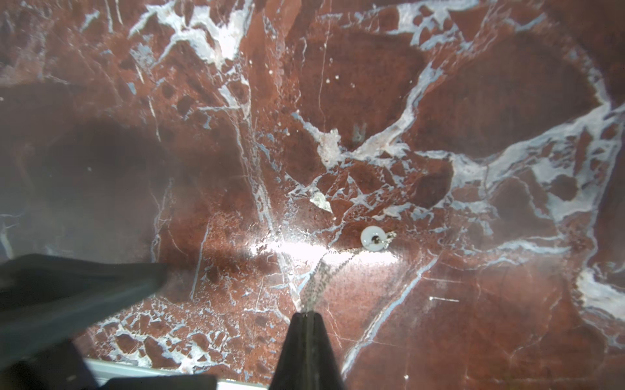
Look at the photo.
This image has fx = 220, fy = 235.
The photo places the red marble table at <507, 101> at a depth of 4.7 inches.
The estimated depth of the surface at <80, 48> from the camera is 6.5 inches.
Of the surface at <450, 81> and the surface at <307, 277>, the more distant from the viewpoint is the surface at <307, 277>.
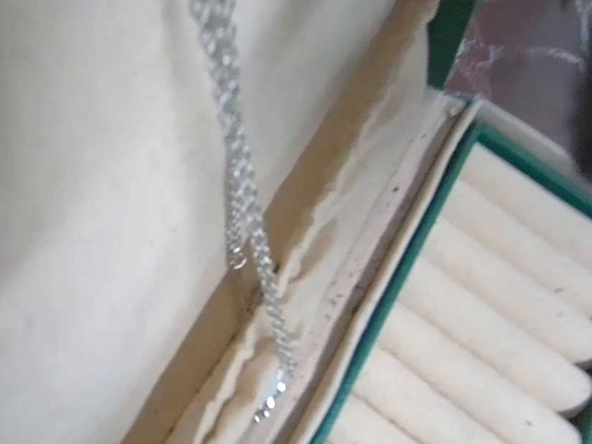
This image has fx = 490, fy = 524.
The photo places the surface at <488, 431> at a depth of 6.3 inches.
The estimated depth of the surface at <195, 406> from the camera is 3.9 inches.
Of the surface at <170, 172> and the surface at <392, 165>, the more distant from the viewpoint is the surface at <392, 165>.
